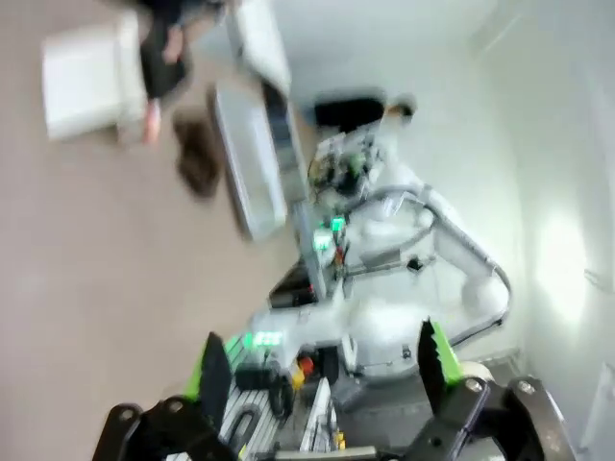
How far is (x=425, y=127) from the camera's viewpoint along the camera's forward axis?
3.725 m

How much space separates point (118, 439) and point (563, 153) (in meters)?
3.099

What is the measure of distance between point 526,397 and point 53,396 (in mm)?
332

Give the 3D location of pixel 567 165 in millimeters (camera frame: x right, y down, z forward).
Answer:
(2034, -668, 2218)

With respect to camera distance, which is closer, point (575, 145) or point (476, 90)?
point (575, 145)

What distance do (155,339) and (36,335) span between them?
17.3cm

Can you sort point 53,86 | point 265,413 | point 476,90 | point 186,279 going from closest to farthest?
point 53,86, point 186,279, point 265,413, point 476,90

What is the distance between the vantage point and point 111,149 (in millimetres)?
361

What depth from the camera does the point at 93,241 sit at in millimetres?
316

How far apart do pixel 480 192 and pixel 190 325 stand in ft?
12.988

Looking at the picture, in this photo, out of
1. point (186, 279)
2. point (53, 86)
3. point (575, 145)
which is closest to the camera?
point (53, 86)

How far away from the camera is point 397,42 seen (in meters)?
3.437

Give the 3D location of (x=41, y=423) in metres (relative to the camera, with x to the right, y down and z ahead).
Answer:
(-0.229, 0.147, 0.199)

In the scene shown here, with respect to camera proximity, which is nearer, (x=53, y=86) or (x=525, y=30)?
(x=53, y=86)

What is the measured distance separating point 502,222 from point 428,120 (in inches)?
58.58

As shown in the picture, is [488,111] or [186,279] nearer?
[186,279]

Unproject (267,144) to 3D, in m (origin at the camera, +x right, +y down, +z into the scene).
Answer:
(-0.141, -0.315, 1.009)

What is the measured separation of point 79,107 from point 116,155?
9.9 cm

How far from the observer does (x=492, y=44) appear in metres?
2.875

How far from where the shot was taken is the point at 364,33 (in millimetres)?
3170

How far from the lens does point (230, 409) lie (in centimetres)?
76.2

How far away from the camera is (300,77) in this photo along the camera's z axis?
3939mm

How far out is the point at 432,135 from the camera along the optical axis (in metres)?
3.725
